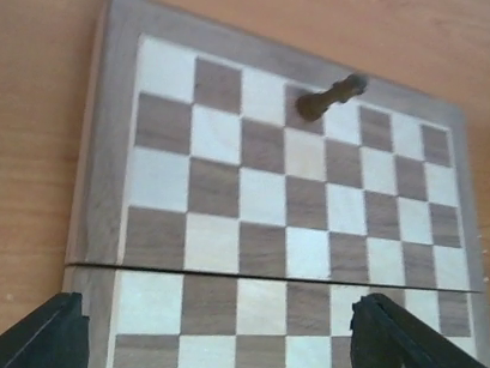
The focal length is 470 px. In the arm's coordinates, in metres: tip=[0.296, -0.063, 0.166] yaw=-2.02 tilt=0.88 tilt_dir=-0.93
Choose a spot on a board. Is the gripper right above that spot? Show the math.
Board: at (237, 201)
Spot straight below the gripper: (67, 315)
Error right in the image ≈ 0.079 m
Error up in the image ≈ 0.058 m
Image right, in the arm's axes = (cos(yaw), sin(yaw)) = (cos(-2.02), sin(-2.02)) = (-0.434, -0.901)
Image up, in the arm's axes = (-sin(yaw), cos(yaw)) = (0.901, -0.434)
Move = error right · image right + error up · image up = 0.079 · (-0.434, -0.901) + 0.058 · (0.901, -0.434) = (0.018, -0.096) m
Target = tip + move = (0.296, -0.063) + (0.018, -0.096) = (0.314, -0.159) m
Length of the move = √(0.018² + (-0.096)²) = 0.098 m
Lined up (within 0.02 m)? 0.098 ≥ 0.02, so no
